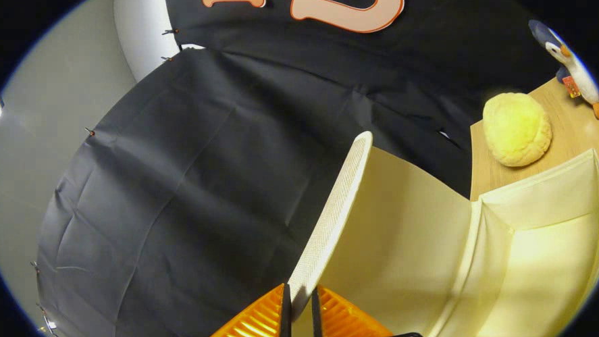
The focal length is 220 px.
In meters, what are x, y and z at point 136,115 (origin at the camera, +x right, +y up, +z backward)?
(-0.703, 0.290, -0.747)

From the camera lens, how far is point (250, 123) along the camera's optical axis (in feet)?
2.552

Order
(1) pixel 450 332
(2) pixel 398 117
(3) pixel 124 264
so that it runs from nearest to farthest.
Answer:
(1) pixel 450 332
(3) pixel 124 264
(2) pixel 398 117

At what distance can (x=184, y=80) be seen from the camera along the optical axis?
0.840 meters

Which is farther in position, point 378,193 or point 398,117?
point 398,117

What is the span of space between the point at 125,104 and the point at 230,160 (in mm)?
684

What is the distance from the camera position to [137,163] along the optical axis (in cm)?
66.8

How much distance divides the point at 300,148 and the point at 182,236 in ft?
1.678

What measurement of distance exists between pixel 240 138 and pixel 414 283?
2.337 feet

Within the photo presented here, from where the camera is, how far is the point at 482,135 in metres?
0.457

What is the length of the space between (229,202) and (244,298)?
0.345m

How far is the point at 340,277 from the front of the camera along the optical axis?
14.0 centimetres

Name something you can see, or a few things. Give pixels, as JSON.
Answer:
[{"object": "toy penguin", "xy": [572, 67]}, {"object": "storage box", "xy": [537, 266]}, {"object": "wooden tabletop", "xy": [572, 118]}, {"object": "yellow round plush", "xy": [517, 130]}]

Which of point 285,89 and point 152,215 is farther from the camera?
point 285,89

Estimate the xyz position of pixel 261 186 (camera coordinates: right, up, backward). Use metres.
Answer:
(-0.121, -0.064, -0.688)

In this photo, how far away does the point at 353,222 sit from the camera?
0.159 m

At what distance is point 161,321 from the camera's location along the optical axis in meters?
0.446

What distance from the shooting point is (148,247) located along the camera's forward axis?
552mm
